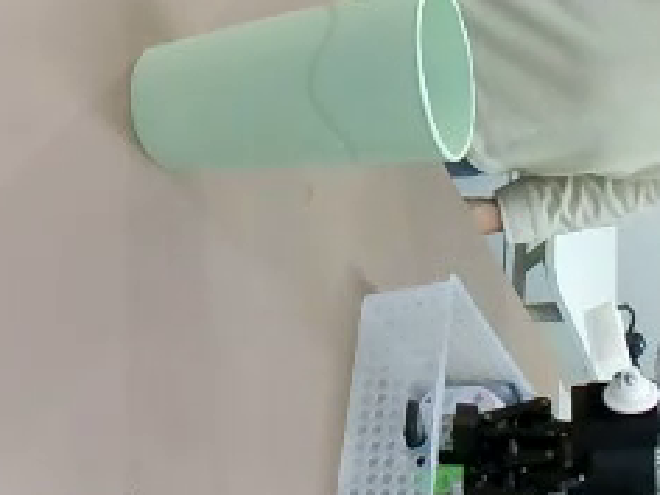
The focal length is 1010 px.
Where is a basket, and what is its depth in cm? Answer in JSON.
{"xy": [387, 418], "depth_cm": 70.9}
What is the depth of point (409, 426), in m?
0.70
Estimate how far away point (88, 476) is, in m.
0.45
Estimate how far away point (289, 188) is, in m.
0.66
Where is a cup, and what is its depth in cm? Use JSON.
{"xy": [286, 93], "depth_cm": 46.1}
